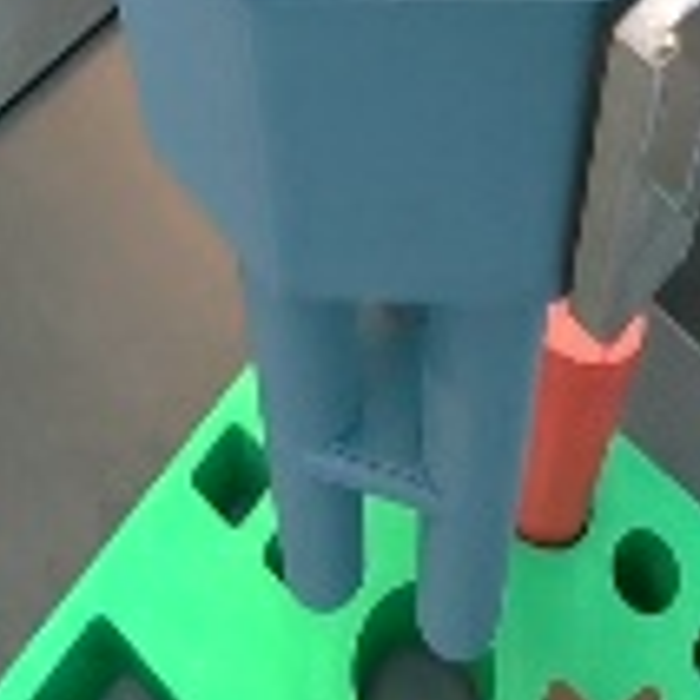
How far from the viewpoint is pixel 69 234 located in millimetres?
526

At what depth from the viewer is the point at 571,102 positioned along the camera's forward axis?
12.2 centimetres

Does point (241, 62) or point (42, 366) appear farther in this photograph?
point (42, 366)

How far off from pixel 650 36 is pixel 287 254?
0.185 feet

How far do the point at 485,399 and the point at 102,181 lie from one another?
1.333 ft

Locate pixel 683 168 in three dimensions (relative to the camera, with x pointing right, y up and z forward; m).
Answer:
(0.038, 0.015, 0.114)

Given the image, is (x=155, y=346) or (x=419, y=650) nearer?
(x=419, y=650)

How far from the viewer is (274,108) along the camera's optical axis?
0.414ft

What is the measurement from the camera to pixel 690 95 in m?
0.107

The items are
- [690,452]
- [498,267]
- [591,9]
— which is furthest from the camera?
[690,452]

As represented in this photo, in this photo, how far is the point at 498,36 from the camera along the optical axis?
4.59 inches

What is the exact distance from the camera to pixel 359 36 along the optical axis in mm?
118

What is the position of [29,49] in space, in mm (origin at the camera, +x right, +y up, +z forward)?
(-173, 123, 560)

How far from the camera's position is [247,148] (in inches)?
5.27

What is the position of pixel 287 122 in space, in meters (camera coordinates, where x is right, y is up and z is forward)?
(-0.008, 0.021, 0.128)

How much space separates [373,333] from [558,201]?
0.256ft

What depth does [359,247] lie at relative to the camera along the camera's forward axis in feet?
0.465

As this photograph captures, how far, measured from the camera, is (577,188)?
0.431 ft

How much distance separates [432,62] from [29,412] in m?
0.402

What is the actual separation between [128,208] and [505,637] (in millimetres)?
262

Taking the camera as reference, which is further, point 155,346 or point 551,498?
point 155,346

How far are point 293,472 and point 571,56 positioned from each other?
9.8 centimetres

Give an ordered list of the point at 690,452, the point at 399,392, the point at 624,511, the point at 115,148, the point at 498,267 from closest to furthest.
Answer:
the point at 498,267 → the point at 399,392 → the point at 624,511 → the point at 690,452 → the point at 115,148
